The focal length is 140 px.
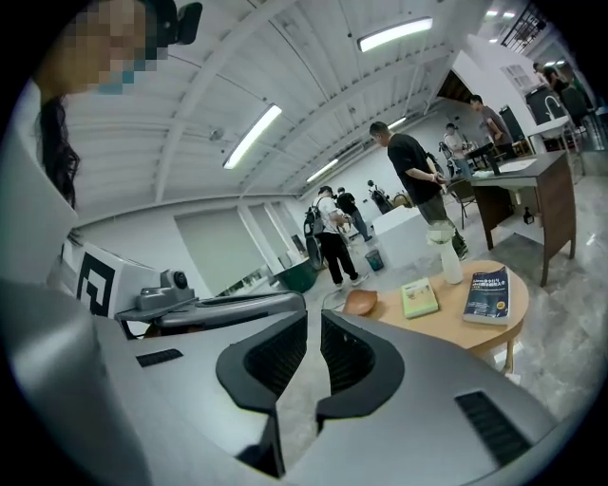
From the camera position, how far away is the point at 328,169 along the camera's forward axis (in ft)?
14.424

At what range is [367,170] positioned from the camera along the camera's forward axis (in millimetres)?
4214

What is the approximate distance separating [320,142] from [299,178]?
1278 millimetres

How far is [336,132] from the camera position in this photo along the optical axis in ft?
9.916

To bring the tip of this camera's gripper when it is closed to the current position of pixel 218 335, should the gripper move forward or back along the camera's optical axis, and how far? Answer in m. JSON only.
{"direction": "back", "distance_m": 0.047}

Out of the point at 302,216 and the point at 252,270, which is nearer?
the point at 252,270

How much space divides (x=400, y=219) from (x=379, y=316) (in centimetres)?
156.7

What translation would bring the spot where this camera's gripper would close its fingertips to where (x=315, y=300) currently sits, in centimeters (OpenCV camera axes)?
(8.6, 94.7, 222.5)

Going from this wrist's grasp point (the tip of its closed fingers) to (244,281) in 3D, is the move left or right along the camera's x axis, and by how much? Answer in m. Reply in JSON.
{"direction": "left", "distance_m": 1.227}

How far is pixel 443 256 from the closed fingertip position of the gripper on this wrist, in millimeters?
786

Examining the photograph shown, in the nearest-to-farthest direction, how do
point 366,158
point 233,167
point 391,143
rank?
1. point 391,143
2. point 233,167
3. point 366,158

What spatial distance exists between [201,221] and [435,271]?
3761 mm

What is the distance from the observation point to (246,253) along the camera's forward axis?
117.82 inches

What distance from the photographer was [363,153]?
159.64 inches

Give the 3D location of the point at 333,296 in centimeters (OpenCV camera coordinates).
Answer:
(35.2, 85.6, 213.2)

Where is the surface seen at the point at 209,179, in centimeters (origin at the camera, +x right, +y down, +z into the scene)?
(-191.4, -116.5, 224.2)

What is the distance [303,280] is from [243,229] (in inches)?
72.56

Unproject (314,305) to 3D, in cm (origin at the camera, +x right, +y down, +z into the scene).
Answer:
(5.9, 101.9, 218.2)

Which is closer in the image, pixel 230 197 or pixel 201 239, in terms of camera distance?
pixel 201 239

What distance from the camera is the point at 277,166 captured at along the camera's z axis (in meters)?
3.257

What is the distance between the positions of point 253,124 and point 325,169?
121.54 inches

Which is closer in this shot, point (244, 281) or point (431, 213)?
point (431, 213)

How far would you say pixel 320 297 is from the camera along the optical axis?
232.8 centimetres

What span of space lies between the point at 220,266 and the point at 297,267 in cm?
150.1

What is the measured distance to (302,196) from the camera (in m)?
4.788

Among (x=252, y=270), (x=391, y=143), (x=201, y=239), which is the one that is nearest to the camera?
(x=391, y=143)

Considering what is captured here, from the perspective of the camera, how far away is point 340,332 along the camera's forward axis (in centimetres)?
7.9
